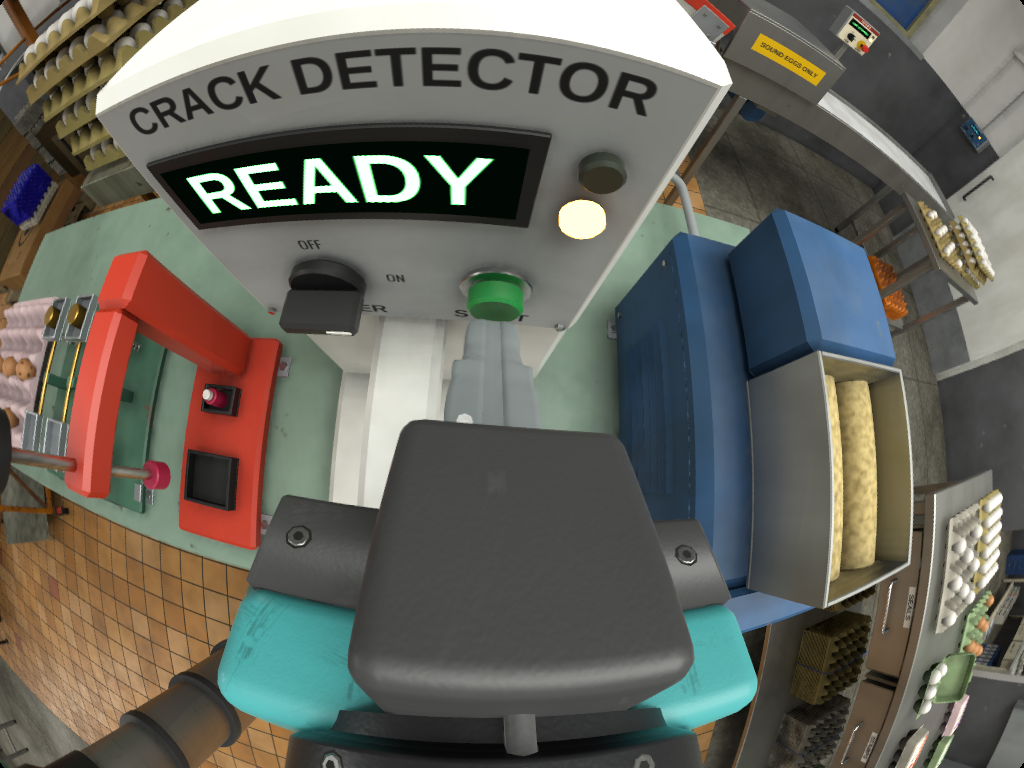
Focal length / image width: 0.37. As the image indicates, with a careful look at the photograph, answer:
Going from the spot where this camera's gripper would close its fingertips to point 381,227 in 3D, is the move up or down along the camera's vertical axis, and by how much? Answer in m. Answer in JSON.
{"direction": "up", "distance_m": 0.037}

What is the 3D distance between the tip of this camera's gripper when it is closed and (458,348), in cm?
12.1

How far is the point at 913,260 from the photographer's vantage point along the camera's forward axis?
6.036 ft

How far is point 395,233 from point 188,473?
39.7 cm

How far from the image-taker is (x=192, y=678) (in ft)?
0.994

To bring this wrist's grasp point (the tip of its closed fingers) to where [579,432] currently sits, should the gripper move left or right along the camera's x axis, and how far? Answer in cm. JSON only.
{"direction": "right", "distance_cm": 1.8}

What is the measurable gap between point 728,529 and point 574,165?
255 millimetres

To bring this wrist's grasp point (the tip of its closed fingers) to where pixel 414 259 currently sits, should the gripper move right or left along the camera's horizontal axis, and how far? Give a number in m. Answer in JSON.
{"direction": "left", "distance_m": 0.031}

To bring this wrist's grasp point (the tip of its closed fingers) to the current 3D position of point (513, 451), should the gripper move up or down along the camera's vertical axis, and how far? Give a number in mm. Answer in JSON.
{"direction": "down", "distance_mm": 29}

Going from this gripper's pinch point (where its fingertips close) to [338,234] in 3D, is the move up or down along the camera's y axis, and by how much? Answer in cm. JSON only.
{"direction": "up", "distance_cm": 3.7}

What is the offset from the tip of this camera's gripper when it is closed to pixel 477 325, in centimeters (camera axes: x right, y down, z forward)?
(-0.5, -0.4, -1.3)

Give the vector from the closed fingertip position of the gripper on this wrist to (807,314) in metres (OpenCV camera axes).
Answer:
(0.203, -0.025, 0.030)

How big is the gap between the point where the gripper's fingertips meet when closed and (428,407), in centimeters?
5.9

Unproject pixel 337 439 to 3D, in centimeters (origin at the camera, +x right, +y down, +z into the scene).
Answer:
(-17.3, 5.5, 35.2)

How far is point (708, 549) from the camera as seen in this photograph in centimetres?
6.1

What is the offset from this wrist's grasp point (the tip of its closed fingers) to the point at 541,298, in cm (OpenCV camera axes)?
(2.3, -2.1, 1.3)

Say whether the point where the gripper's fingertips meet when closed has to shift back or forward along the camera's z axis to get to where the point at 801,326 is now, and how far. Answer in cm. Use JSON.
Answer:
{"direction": "forward", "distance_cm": 3.3}

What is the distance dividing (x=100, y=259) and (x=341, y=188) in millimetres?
783

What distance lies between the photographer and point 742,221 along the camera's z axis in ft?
5.523

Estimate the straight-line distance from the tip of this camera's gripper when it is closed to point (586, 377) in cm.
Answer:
27.8
